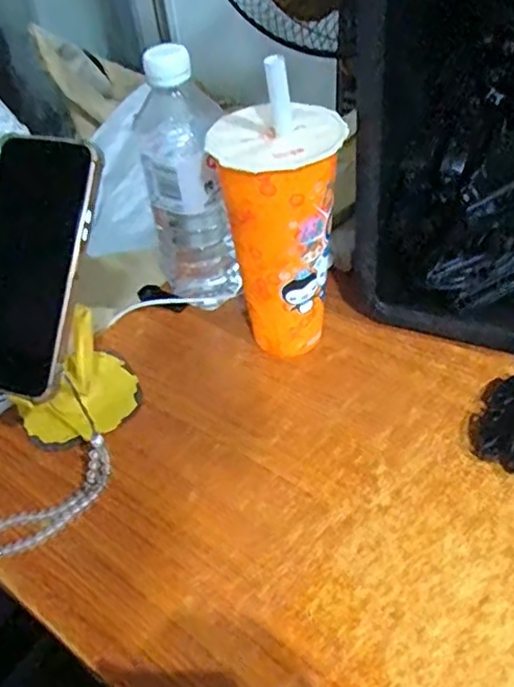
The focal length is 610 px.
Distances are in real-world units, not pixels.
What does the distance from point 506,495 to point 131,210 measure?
0.901m

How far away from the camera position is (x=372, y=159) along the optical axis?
0.414 meters

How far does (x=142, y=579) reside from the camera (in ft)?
1.217

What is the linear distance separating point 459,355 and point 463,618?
20.4 cm

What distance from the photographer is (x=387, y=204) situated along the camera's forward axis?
1.427 ft

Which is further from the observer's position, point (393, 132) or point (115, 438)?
point (115, 438)

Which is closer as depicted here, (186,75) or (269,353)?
(186,75)

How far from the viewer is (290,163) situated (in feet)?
1.204

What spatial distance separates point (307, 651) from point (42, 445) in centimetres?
23.3

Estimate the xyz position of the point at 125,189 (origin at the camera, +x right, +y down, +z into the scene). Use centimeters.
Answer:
(-23.7, -27.7, 109.2)

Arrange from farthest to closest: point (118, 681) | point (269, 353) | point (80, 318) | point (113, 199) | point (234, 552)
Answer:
point (113, 199) → point (269, 353) → point (80, 318) → point (234, 552) → point (118, 681)

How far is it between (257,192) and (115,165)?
0.756 metres

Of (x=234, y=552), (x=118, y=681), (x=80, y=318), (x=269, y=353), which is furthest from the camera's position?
(x=269, y=353)

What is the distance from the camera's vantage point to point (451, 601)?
0.347 meters

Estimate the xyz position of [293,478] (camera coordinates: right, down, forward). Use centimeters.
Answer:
(2.4, 9.1, 41.2)

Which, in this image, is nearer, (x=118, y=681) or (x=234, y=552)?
(x=118, y=681)

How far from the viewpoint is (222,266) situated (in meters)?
0.535

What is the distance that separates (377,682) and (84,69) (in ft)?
3.682

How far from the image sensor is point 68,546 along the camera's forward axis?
390 millimetres

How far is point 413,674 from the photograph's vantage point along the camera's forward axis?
0.322 metres

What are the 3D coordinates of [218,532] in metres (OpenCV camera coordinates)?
(-0.024, 0.120, 0.390)

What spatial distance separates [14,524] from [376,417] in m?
0.257

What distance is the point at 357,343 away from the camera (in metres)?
0.497
